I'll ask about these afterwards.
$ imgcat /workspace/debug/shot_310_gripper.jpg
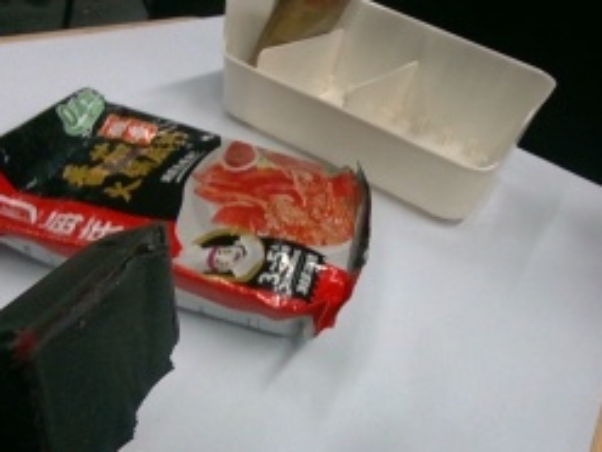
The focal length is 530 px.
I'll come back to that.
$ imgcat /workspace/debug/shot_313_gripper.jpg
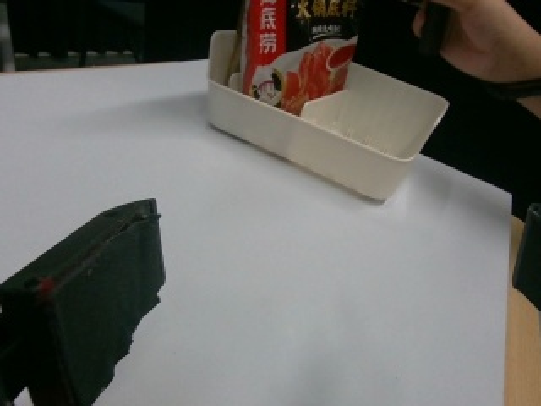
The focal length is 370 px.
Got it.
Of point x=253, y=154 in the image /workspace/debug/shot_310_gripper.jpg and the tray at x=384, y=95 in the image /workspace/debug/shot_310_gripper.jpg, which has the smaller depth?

Point x=253, y=154 in the image /workspace/debug/shot_310_gripper.jpg is closest.

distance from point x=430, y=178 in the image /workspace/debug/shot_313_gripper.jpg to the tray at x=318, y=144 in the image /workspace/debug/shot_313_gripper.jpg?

Best guess: 179 mm.

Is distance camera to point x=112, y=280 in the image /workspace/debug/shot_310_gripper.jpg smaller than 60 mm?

no

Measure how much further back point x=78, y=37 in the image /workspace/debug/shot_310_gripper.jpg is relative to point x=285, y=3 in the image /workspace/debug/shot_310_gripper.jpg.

I'd say 100 mm.

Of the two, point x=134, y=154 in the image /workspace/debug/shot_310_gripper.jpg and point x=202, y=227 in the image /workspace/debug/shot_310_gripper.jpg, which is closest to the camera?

That's point x=202, y=227 in the image /workspace/debug/shot_310_gripper.jpg.

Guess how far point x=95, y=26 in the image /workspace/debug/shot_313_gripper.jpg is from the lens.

That's 2222 mm.

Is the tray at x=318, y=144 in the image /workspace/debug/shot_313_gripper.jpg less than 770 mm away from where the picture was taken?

yes

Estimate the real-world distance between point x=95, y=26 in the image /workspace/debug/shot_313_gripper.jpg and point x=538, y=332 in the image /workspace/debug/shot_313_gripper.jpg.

Roughly 2571 mm in a straight line.

